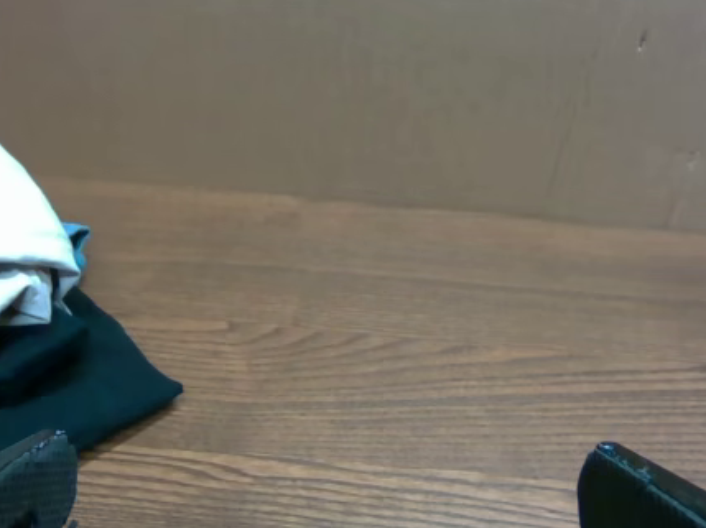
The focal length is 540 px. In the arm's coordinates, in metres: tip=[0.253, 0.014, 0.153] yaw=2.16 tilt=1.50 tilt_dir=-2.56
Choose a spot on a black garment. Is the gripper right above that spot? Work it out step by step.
Black garment: at (65, 377)
Going straight down, the gripper lands: below the image
Offset right in the image ≈ -0.137 m
Offset up in the image ≈ 0.157 m
Image right, in the arm's axes = (cos(yaw), sin(yaw)) = (cos(2.16), sin(2.16)) = (-0.556, 0.831)
Image up, in the arm's axes = (-sin(yaw), cos(yaw)) = (-0.831, -0.556)
Move = offset right × image right + offset up × image up = -0.137 × (-0.556, 0.831) + 0.157 × (-0.831, -0.556) = (-0.054, -0.201) m
New position = tip + move = (0.253, 0.014) + (-0.054, -0.201) = (0.199, -0.187) m
Length of the move = √((-0.054)² + (-0.201)²) = 0.208 m
Lined up (within 0.02 m)? 0.208 ≥ 0.02, so no
